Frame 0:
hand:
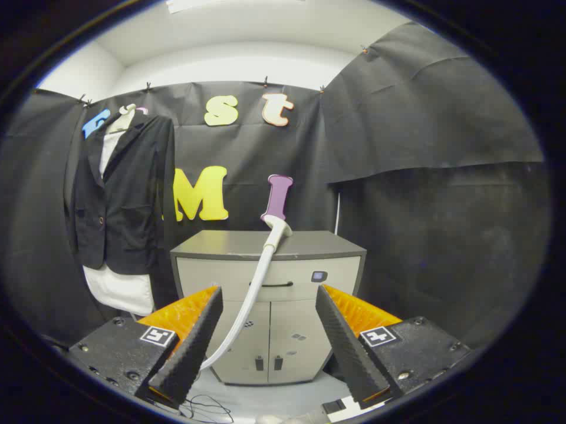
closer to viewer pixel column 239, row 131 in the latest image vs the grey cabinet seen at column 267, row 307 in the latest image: the grey cabinet seen at column 267, row 307 in the latest image
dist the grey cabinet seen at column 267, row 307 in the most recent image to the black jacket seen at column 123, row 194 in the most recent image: 22 in
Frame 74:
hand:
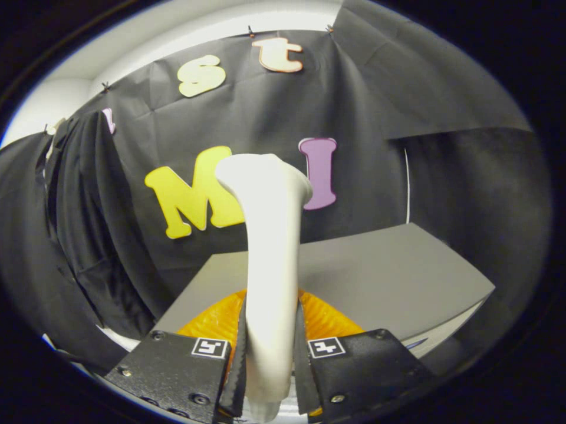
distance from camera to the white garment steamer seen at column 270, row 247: 5 in
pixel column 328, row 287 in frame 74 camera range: 10 in
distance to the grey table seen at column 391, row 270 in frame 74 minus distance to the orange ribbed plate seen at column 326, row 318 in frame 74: 7 in
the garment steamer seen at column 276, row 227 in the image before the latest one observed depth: 22 in
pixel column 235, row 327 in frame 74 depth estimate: 3 in
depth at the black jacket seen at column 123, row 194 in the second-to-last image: 17 in
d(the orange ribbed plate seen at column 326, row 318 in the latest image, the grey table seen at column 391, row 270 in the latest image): 9 in
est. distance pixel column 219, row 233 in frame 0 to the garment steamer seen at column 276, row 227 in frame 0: 9 in
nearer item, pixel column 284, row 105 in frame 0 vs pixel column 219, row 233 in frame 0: pixel column 219, row 233 in frame 0
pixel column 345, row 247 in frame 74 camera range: 15 in
